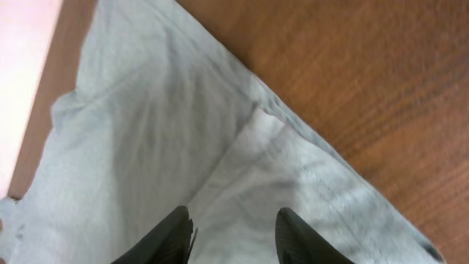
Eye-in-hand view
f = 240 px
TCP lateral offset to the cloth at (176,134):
1.9 in to the left.
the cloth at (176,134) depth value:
8.2 in.
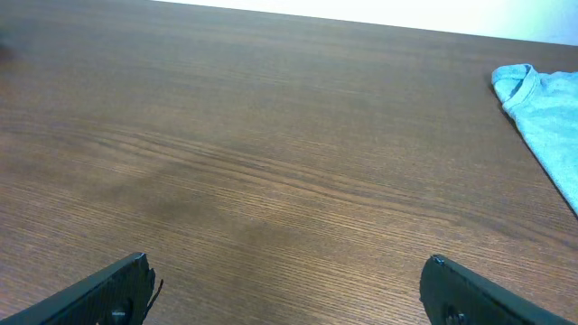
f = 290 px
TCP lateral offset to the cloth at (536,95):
12.5 in to the right.
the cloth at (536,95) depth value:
14.6 in.
